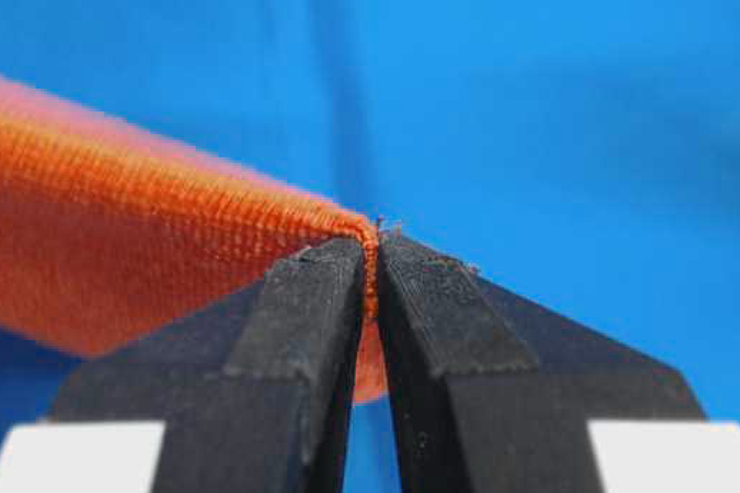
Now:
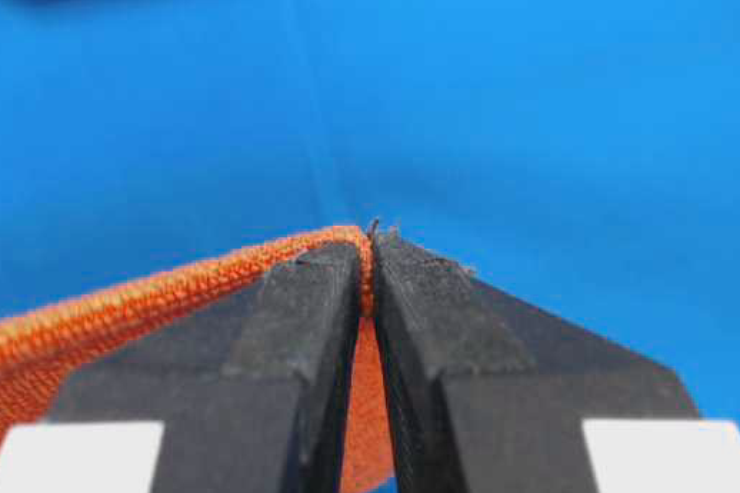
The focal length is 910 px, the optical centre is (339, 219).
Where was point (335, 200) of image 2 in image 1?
out of view
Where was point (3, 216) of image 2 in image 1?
out of view
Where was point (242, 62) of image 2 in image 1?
out of view
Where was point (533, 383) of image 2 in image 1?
on the gripper
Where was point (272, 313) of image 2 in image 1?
on the gripper
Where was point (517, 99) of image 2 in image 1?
out of view
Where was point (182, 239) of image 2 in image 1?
out of view
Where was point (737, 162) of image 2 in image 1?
out of view
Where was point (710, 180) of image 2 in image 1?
out of view
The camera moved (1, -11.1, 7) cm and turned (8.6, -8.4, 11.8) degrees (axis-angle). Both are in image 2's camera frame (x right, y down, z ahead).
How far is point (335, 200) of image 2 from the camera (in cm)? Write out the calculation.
Same point in image 1: out of view, so can't triangulate
Estimated depth: about 34.2 cm
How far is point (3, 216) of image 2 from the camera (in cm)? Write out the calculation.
Same point in image 1: out of view, so can't triangulate
Estimated depth: about 36.0 cm
